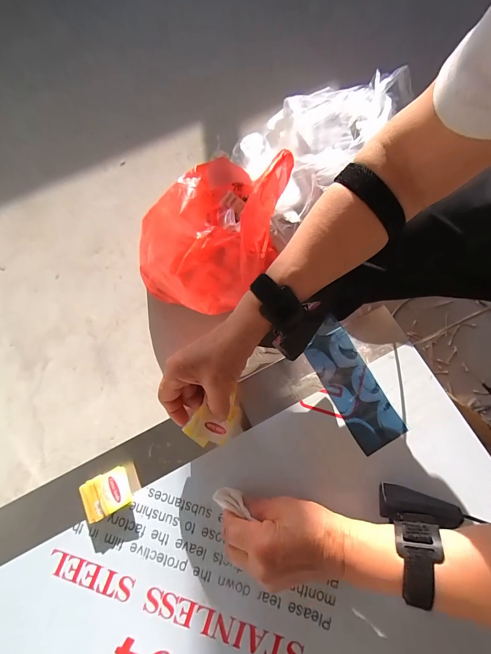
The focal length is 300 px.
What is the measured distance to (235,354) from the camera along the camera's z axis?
11.41 inches

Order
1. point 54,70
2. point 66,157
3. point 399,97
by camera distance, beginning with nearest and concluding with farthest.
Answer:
point 399,97
point 54,70
point 66,157

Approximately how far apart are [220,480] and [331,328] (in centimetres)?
22.6

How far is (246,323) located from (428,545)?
0.240 meters

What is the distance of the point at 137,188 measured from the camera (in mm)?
1038

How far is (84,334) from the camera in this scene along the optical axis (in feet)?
2.965

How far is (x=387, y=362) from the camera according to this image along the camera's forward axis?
1.216 feet

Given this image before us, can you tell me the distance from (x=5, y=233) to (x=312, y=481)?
1.182 meters

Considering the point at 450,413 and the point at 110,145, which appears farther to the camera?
the point at 110,145

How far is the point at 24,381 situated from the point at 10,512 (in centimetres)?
64.0

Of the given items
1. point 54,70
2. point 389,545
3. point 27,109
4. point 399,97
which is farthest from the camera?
point 27,109

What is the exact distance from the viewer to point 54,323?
0.935 metres

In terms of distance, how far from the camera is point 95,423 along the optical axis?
0.848m

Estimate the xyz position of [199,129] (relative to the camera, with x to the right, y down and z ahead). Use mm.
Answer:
(-157, -693, 1105)

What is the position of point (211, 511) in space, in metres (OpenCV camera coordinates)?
(-0.037, 0.206, 0.334)

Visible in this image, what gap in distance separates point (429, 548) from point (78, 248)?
1065 mm

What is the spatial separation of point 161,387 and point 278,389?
0.140 meters

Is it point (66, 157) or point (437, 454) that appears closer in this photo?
point (437, 454)

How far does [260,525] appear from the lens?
0.888 ft

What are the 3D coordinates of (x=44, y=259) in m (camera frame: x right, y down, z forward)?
(-0.622, -0.208, 0.989)

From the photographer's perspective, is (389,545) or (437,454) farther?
(437,454)

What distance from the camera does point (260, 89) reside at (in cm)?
98.9

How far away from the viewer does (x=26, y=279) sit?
0.987m
